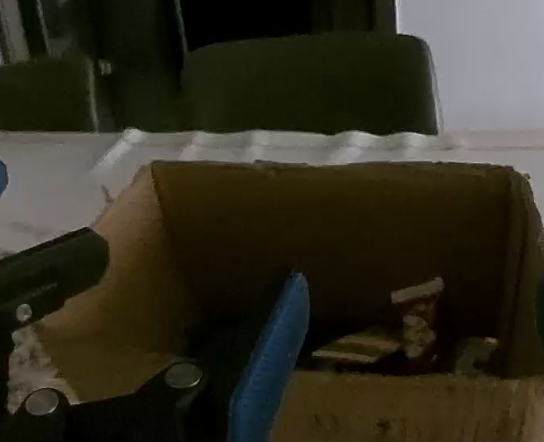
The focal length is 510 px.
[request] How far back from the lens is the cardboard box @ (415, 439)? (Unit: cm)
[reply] 17.4 centimetres
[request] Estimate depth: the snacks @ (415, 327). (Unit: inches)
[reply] 11.8 inches
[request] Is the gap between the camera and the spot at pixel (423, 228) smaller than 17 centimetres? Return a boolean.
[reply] False
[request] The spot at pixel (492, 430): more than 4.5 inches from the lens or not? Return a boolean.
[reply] True
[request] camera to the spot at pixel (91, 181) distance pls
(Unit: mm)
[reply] 657 millimetres
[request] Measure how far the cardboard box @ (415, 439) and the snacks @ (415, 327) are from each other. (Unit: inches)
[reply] 5.2 inches
